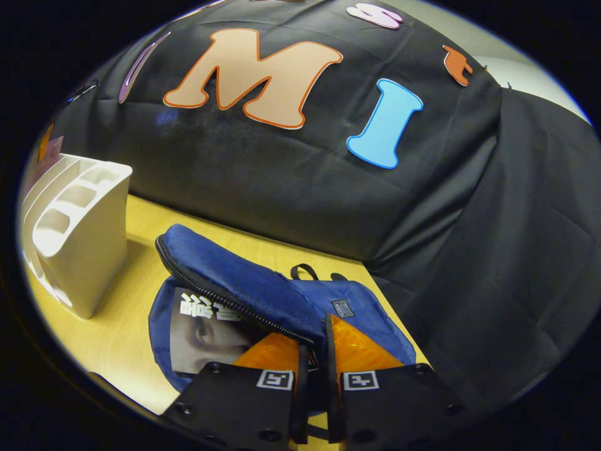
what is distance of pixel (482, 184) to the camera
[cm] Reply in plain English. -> The range from the camera to pixel (482, 184) is 59.0 cm.
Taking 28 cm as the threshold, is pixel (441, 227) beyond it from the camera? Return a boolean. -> True
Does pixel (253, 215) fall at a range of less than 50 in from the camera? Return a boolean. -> True
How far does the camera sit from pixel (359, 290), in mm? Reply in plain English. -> The distance from the camera to pixel (359, 290) is 398 mm.
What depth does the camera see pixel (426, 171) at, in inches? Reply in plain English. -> The estimated depth of pixel (426, 171) from the camera is 21.5 in.
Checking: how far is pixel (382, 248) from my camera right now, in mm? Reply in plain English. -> In camera coordinates, pixel (382, 248) has a depth of 663 mm.
